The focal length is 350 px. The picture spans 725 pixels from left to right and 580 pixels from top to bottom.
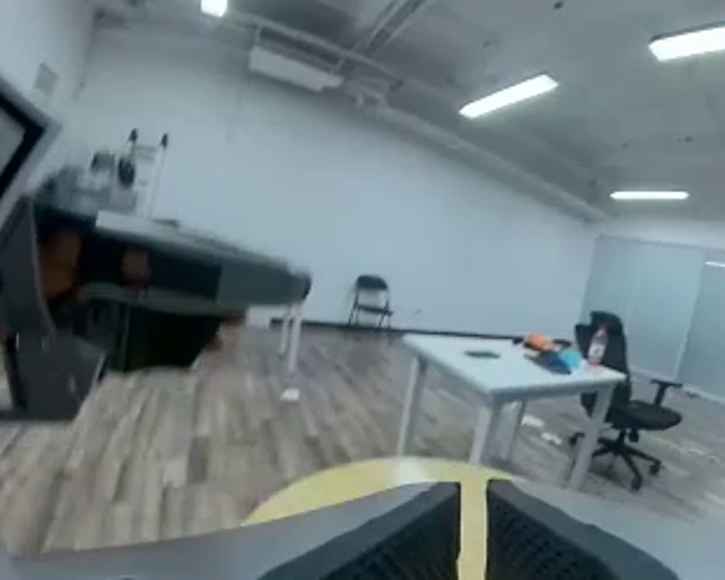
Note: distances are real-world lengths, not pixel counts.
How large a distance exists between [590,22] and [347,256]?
12.432 ft

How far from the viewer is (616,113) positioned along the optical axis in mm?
3640

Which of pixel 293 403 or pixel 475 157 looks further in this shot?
pixel 475 157

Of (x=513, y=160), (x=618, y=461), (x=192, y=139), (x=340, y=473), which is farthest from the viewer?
(x=513, y=160)

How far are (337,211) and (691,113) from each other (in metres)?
4.647

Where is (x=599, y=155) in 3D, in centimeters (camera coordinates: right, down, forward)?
(399.0, -246.8, 503.9)

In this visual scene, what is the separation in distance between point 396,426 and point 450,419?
0.454 meters

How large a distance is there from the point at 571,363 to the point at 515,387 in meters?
0.537

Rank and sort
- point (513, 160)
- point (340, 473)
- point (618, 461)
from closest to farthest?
point (340, 473), point (618, 461), point (513, 160)

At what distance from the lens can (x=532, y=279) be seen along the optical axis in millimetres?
5666

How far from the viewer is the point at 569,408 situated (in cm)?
284.3

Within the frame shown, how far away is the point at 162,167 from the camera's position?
12.836ft

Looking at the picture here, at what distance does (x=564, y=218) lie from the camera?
18.686 feet

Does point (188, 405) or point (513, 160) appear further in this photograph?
point (513, 160)

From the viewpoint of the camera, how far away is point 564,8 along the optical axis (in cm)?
234.8

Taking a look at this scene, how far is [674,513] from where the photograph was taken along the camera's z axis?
1264mm

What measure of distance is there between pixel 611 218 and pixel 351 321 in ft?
17.191

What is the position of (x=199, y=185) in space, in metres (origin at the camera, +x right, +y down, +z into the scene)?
(-1.891, -1.174, 4.069)

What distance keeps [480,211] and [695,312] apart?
3.883m

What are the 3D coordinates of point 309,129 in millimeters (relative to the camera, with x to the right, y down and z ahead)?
(-705, -1956, 4317)

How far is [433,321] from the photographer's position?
17.199 ft

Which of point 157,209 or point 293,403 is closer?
point 293,403

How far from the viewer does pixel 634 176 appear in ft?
16.290
